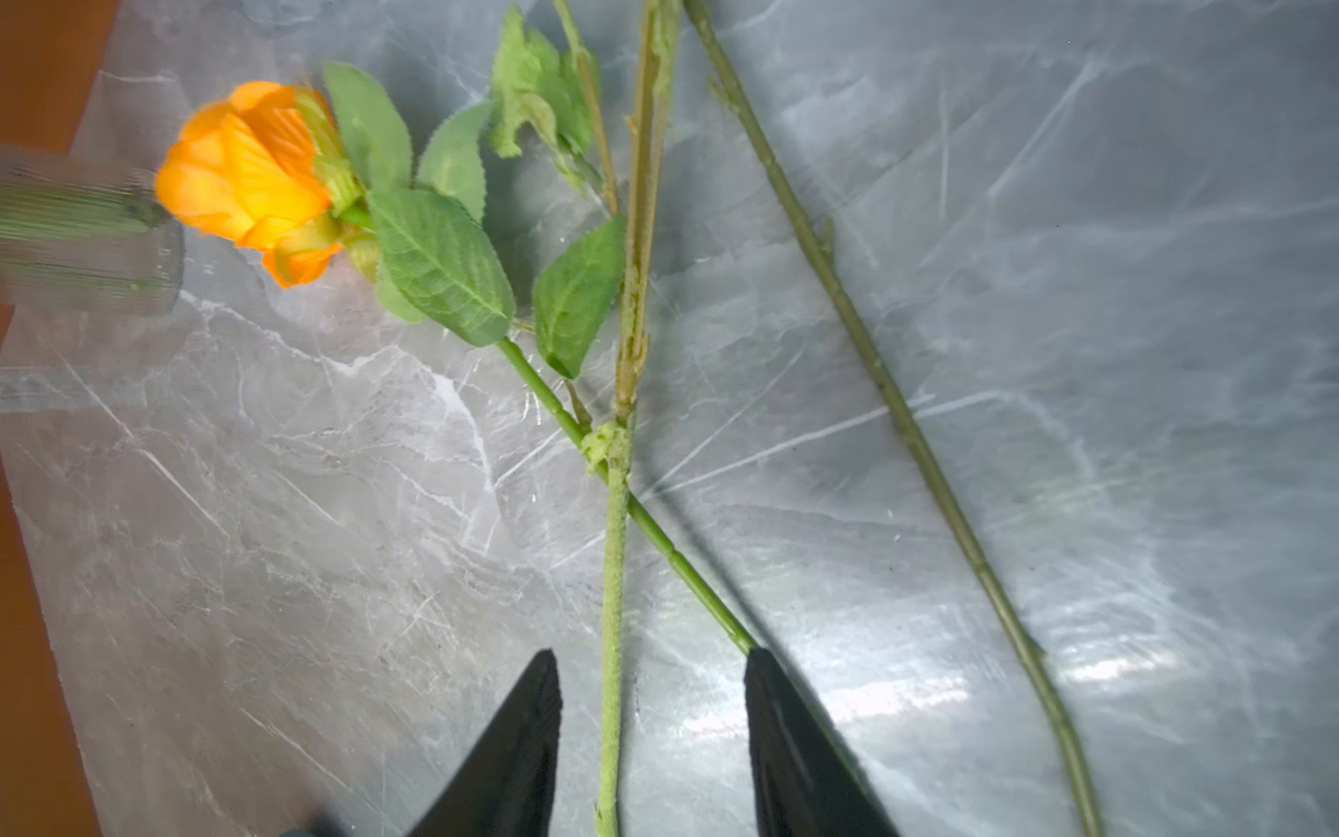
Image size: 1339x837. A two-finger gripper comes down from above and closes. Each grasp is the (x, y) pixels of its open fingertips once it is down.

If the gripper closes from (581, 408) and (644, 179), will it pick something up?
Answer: Yes

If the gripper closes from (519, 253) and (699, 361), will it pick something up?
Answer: No

